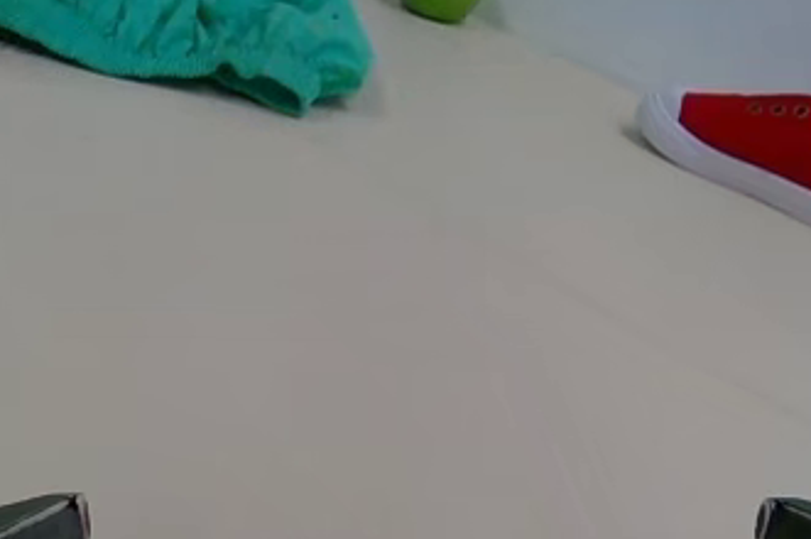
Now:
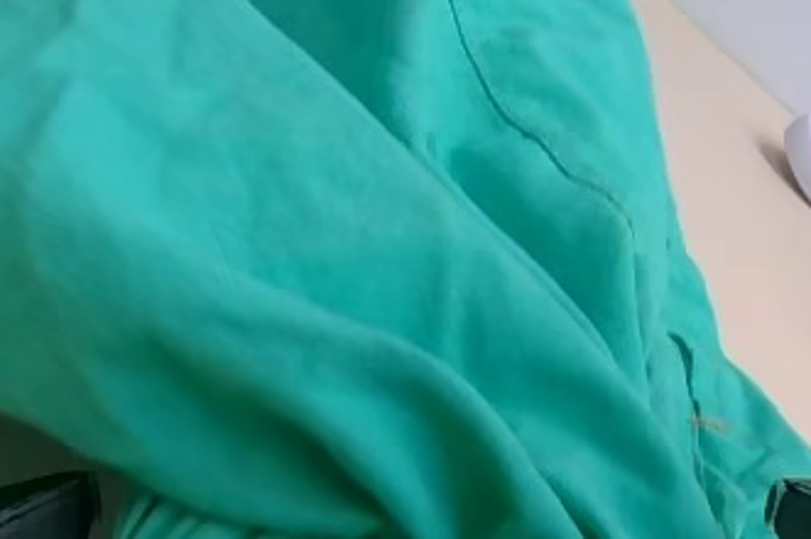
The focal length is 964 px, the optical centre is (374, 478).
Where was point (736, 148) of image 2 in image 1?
[602, 136]
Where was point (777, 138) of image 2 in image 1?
[632, 119]
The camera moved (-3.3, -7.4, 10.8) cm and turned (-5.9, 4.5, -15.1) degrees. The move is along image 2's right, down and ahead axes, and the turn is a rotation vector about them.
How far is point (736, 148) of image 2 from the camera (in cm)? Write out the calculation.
Same point in image 1: (602, 136)
Lens distortion: small
Without the rotation = (602, 136) rotated by (5.9, -4.5, 15.1) degrees = (627, 93)
Shift in x = 627 - 736 = -109 px
Pixels from centre = 627 - 374 = 253 px
Depth = (focal length * move right - pixels from centre * move ahead) / shift = (964 * (-3.3) - 253 * 10.8) / (-109) = (-3181.2 - 2732.4) / (-109) = -5913.6 / (-109) = 54.3 cm
